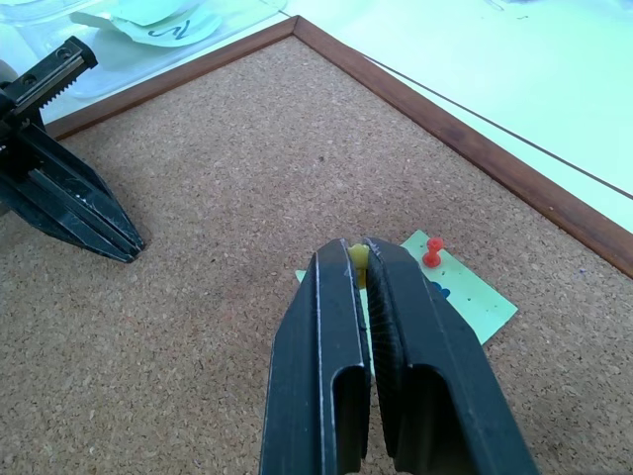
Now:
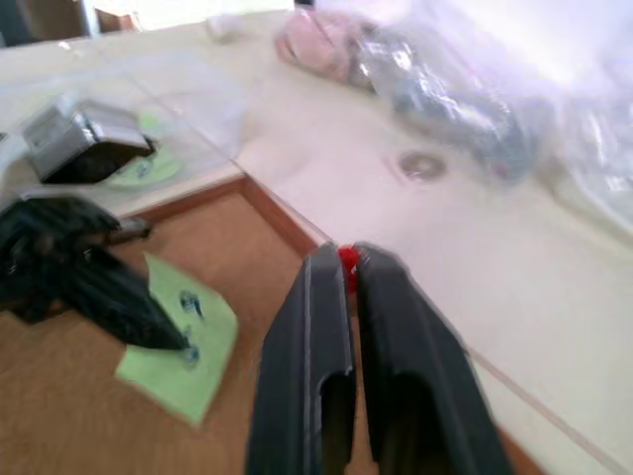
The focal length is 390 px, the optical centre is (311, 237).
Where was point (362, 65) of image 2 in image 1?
out of view
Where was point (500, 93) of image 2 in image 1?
out of view
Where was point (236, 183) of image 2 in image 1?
[286, 28]
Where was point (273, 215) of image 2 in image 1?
[332, 56]
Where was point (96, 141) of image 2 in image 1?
out of view
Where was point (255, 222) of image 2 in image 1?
[311, 66]
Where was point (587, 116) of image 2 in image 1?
out of view
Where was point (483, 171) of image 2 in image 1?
out of view
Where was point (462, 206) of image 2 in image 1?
[581, 26]
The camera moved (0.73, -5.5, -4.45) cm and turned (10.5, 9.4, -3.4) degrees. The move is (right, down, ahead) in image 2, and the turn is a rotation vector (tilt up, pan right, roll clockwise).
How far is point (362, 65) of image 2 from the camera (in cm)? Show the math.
Same point in image 1: out of view, so can't triangulate
Estimated depth ≈ 49.6 cm
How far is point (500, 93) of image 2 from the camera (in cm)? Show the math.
Same point in image 1: out of view, so can't triangulate
Estimated depth ≈ 40.6 cm
